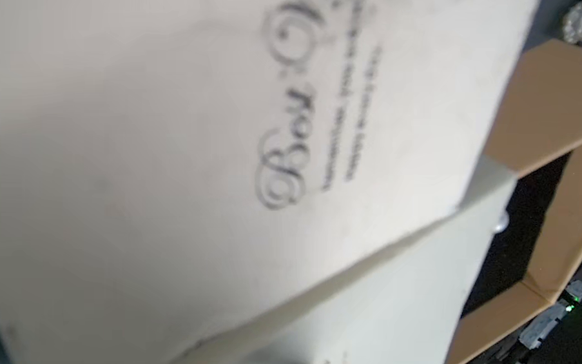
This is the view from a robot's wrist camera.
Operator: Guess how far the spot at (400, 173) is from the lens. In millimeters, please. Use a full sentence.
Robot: The camera is separated from the spot at (400, 173) by 73 mm.
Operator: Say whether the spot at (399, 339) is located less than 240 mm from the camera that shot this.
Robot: Yes
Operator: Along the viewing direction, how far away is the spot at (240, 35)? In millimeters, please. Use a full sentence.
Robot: In camera coordinates, the spot at (240, 35) has a depth of 44 mm.
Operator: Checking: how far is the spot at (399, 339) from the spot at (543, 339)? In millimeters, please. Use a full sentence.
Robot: The spot at (399, 339) and the spot at (543, 339) are 293 mm apart.
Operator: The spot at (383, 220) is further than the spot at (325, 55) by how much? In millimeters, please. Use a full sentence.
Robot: The extra depth of the spot at (383, 220) over the spot at (325, 55) is 27 mm.
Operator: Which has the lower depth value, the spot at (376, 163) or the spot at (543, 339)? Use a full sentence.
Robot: Of the spot at (376, 163) and the spot at (543, 339), nearest the camera position is the spot at (376, 163).
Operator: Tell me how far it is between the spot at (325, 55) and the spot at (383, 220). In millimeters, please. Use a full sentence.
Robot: Taking depth into account, the spot at (325, 55) and the spot at (383, 220) are 35 mm apart.
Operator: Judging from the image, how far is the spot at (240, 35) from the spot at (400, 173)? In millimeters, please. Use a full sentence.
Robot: The segment joining the spot at (240, 35) and the spot at (400, 173) has a length of 38 mm.
